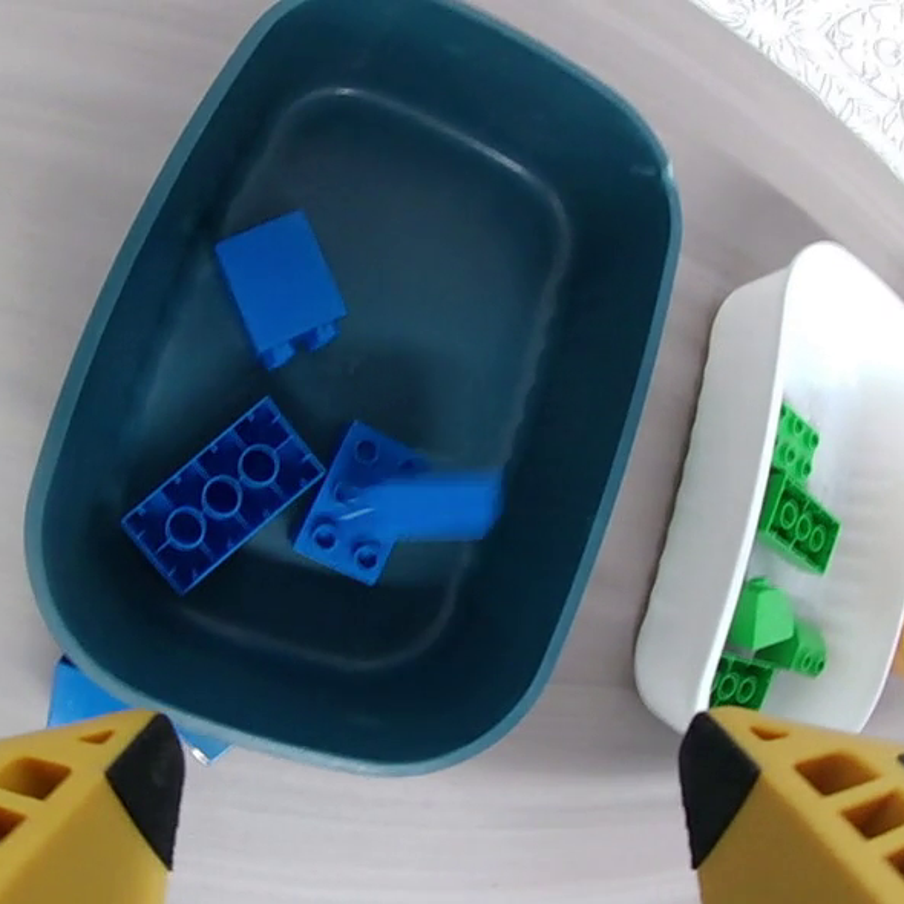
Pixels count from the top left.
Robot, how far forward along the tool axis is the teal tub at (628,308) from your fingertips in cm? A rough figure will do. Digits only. 16
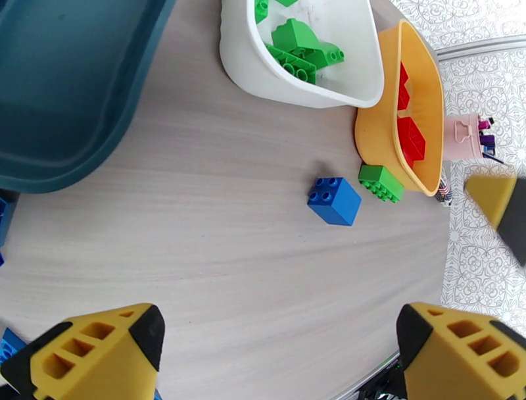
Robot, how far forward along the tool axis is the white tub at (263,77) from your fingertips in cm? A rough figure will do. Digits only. 14
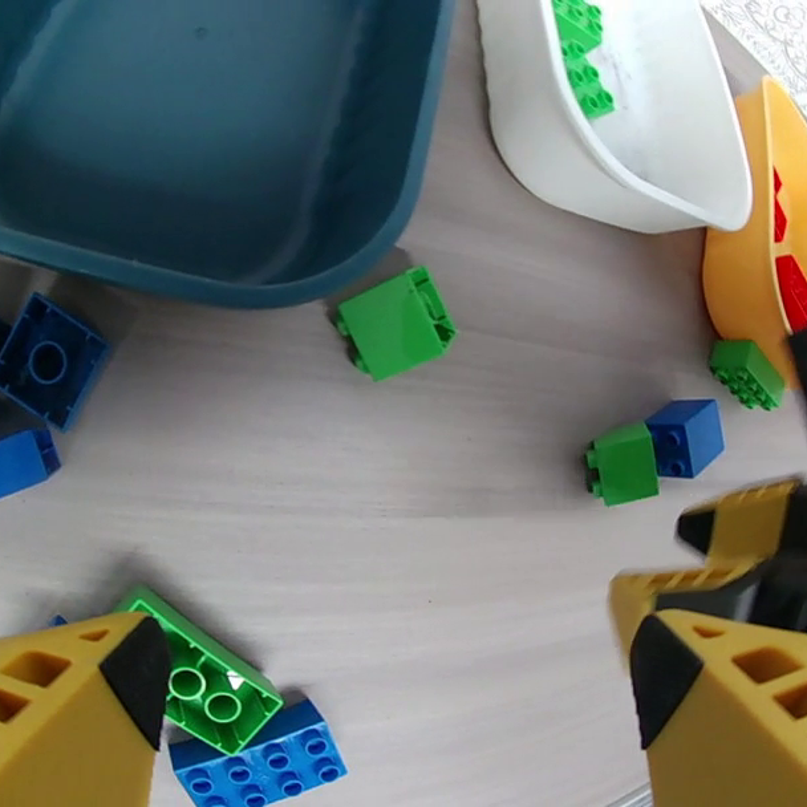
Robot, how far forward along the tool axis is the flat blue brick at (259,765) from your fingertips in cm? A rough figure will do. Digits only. 3
